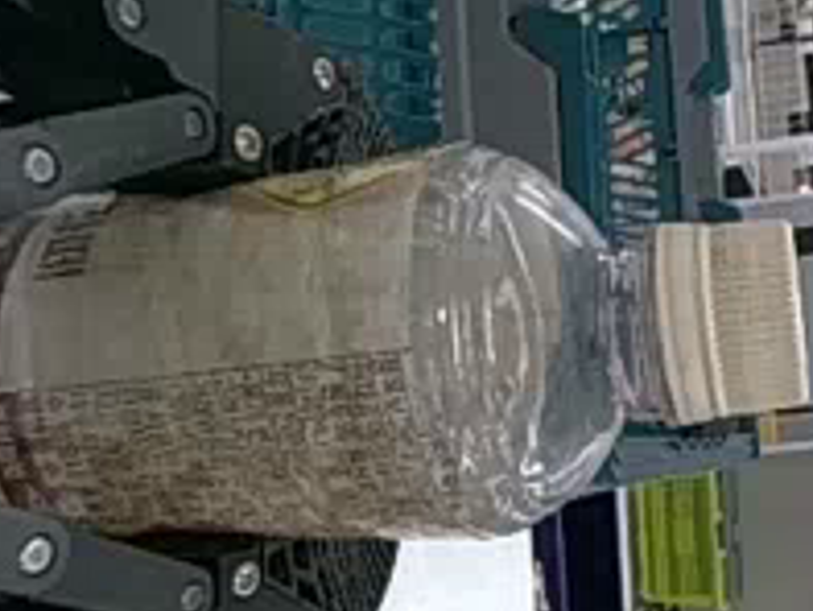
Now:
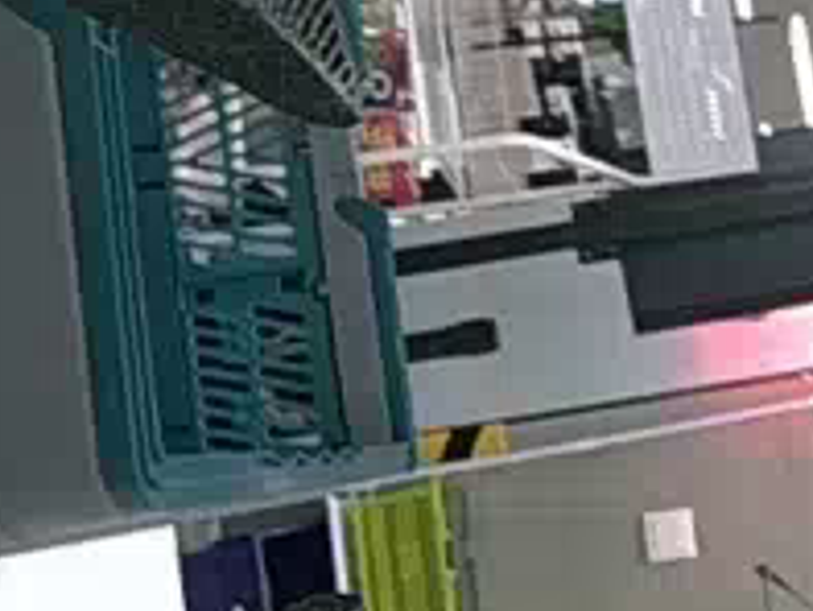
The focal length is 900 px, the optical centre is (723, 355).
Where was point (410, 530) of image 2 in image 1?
[686, 508]
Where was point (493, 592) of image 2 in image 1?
[754, 574]
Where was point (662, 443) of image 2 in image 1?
out of view
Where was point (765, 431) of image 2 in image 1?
out of view
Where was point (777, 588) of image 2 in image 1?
out of view
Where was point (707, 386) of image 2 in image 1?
out of view
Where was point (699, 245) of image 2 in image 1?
out of view
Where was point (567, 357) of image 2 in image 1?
out of view
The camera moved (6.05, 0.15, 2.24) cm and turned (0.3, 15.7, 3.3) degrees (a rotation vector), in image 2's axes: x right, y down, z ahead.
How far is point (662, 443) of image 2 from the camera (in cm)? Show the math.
Same point in image 1: out of view, so can't triangulate
Estimated depth ~ 232.9 cm
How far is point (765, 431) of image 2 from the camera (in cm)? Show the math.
Same point in image 1: out of view, so can't triangulate
Estimated depth ~ 233.9 cm
